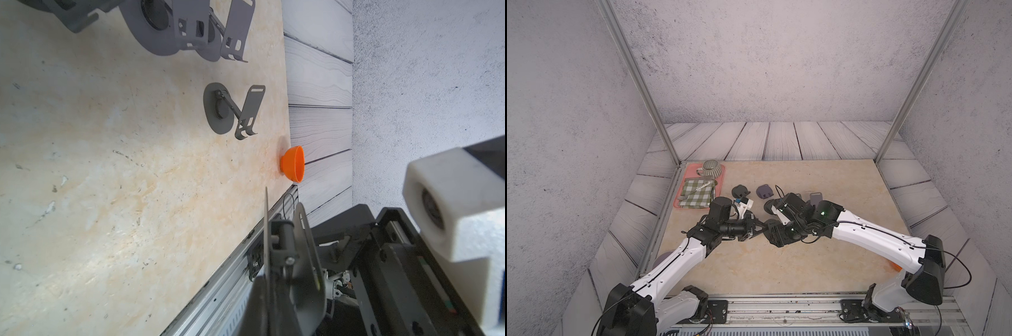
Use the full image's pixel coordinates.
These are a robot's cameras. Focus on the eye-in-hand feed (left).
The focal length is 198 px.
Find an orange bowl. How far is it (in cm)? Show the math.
Position in the image: (294, 163)
Opposite edges: (292, 147), (292, 181)
Apparent span = 181 - 147 = 34 px
Physical span ≈ 10.0 cm
Distance = focal length × physical span / apparent span = 198 × 10.0 / 34 = 58.2 cm
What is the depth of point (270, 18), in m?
0.55
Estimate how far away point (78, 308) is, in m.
0.18
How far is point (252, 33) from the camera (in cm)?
45.5
